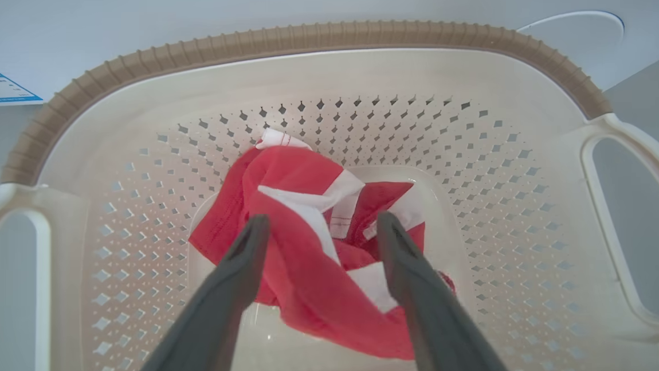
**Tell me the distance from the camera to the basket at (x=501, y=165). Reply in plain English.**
Somewhere near 0.163 m.

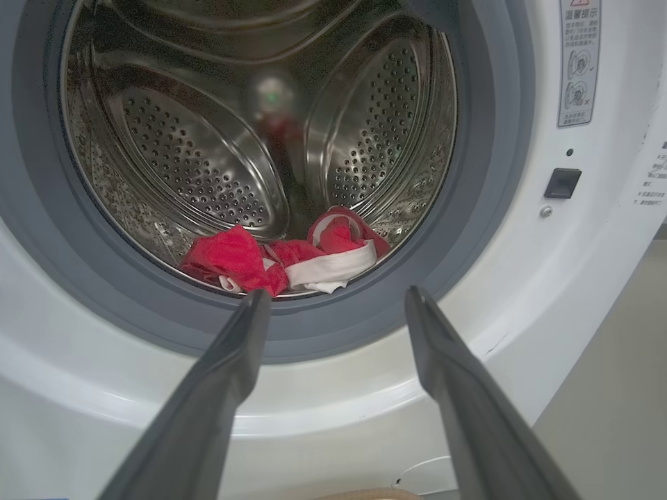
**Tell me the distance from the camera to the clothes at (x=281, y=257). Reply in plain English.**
Somewhere near 0.375 m.

